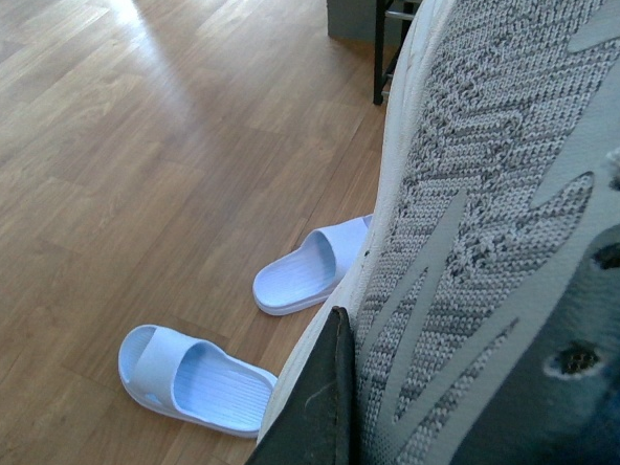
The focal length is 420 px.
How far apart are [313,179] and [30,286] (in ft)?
1.626

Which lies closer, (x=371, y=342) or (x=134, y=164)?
(x=371, y=342)

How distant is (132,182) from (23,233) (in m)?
0.204

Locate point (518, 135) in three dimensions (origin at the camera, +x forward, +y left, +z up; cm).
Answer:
(7.5, -3.8, 1.8)

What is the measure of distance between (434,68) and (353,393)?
0.083 metres

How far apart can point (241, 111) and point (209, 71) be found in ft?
0.584

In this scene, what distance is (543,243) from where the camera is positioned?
6.1 centimetres

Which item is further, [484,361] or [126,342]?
[126,342]

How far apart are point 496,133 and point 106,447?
595mm

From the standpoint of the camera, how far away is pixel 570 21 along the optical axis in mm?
79

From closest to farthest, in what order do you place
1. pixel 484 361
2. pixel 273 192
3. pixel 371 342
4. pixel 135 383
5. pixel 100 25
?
pixel 484 361
pixel 371 342
pixel 135 383
pixel 273 192
pixel 100 25

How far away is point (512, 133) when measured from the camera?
0.251 ft

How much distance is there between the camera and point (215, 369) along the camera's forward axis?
505 mm

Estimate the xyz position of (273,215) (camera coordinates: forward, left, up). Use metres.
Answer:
(0.700, 0.060, 0.029)

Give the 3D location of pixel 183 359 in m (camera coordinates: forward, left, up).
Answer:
(0.500, 0.151, -0.152)

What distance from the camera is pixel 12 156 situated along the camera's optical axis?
873mm

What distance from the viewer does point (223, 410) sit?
1.580ft

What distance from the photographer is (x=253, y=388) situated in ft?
1.615

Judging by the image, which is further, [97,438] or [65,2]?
[65,2]

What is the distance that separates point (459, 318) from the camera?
65 mm

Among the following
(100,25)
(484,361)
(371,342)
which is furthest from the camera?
(100,25)

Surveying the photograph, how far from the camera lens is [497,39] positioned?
0.093 m

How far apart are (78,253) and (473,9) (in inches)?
29.37
